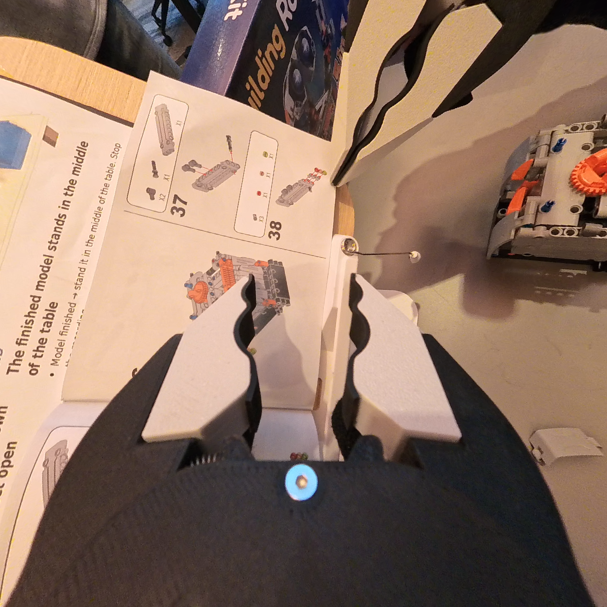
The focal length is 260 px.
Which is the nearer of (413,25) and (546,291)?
(413,25)

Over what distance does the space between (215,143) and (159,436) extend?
0.163m

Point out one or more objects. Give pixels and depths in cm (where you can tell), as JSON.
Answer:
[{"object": "book stand", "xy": [340, 296], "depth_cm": 15.7}, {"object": "open instruction booklet", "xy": [229, 213], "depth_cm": 15.4}, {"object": "grey table", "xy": [478, 379]}, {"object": "loose grey panel", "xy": [564, 450], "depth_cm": 21.4}]

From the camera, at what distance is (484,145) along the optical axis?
30.7cm

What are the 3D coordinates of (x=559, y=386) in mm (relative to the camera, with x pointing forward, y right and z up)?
(238, 237, -77)

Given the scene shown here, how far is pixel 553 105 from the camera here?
0.284 metres

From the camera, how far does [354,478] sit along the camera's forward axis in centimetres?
5.0

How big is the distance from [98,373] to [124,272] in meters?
0.051

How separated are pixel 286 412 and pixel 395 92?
45.4cm

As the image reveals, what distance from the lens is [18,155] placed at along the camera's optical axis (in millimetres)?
126

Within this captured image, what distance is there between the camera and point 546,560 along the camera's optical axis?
4.3cm

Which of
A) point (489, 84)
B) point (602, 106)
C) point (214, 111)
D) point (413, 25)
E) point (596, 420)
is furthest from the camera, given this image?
point (489, 84)

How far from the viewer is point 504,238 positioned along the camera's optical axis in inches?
8.29

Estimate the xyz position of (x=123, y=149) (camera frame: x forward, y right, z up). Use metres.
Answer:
(0.144, -0.101, 0.086)

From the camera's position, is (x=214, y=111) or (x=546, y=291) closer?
(x=214, y=111)

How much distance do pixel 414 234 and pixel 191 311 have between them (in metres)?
0.285

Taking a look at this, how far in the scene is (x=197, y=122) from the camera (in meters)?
0.155

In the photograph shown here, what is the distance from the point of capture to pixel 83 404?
0.120 meters
